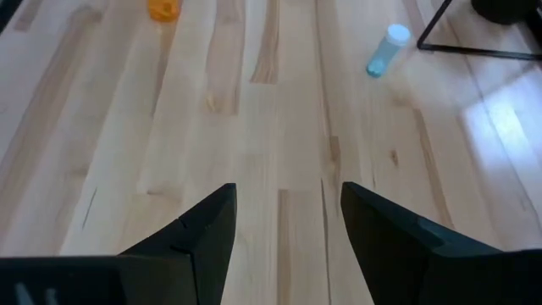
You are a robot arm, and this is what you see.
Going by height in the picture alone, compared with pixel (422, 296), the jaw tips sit higher.
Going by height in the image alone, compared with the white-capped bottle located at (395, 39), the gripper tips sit lower.
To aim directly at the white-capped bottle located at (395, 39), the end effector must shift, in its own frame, up.
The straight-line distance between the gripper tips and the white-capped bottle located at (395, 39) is 27cm.
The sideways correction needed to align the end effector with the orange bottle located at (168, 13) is 14cm to the left.
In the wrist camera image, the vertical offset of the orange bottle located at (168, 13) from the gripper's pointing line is 10cm up.
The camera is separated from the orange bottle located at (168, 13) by 34cm.
